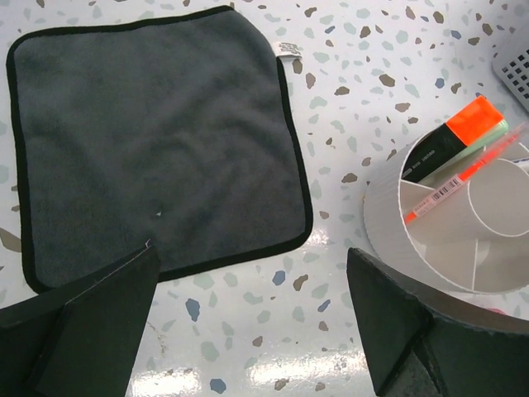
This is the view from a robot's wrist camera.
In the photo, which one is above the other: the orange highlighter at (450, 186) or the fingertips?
the orange highlighter at (450, 186)
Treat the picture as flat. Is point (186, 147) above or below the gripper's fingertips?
above
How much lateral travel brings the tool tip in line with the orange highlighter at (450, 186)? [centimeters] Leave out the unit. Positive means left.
-14.8
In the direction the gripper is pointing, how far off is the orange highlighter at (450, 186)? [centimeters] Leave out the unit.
9.1
